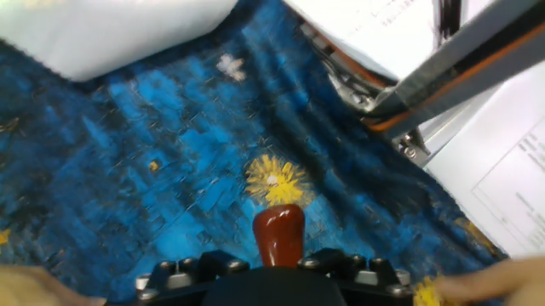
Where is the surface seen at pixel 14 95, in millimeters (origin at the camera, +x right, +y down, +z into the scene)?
(-233, -48, 345)

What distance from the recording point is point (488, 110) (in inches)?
13.94

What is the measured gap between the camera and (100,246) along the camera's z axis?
0.327 m

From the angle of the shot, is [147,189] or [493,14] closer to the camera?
[493,14]

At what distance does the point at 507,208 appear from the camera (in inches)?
13.33

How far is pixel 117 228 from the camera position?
0.330 metres

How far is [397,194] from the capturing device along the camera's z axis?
33.3cm

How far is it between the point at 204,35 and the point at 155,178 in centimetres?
13.8

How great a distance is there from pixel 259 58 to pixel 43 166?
21.2cm

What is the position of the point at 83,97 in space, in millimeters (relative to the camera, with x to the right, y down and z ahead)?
(-171, -46, 345)

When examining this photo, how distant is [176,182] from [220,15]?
151 millimetres

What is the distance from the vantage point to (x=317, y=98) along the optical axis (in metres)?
0.341

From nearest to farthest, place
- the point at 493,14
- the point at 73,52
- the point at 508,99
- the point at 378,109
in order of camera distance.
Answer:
the point at 493,14 → the point at 378,109 → the point at 73,52 → the point at 508,99

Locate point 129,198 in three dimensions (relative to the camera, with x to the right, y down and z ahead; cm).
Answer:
(-12.6, 4.3, 33.3)

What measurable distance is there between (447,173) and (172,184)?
0.242m

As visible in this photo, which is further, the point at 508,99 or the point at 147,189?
the point at 508,99

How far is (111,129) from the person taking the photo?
0.342m

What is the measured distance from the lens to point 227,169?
1.109 ft

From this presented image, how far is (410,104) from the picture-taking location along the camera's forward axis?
24.2 centimetres

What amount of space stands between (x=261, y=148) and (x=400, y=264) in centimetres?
15.6

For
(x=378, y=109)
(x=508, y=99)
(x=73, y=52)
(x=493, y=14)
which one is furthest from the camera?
(x=508, y=99)

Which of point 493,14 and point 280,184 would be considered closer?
point 493,14
